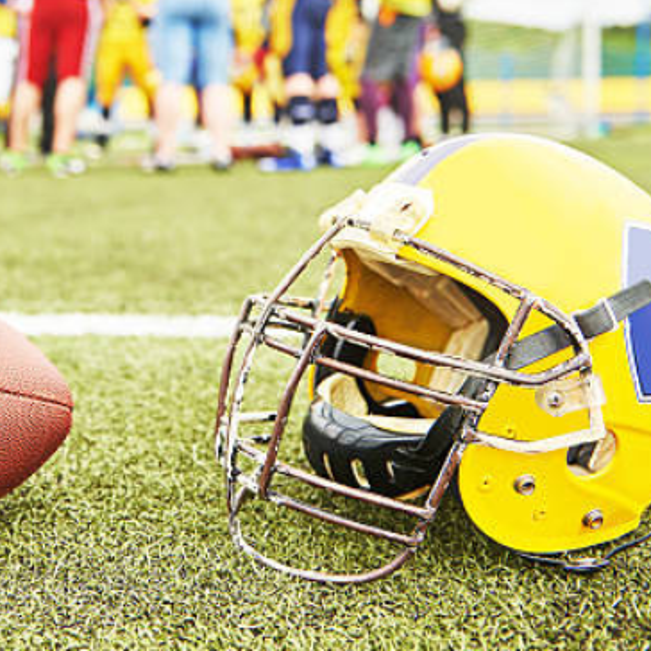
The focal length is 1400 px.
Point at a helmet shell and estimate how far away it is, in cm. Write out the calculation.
Location: (573, 272)
Edge pixels: (530, 136), (616, 537)
Size in the image = √((616 − 530)² + (537 − 136)²) = 410 px
Physical size ≈ 25.7 cm
Depth = focal length × physical size ÷ size in the image = 1400 × 25.7 ÷ 410 = 87.8 cm
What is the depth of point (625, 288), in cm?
86.1
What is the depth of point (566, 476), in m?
0.877
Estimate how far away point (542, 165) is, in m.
0.901
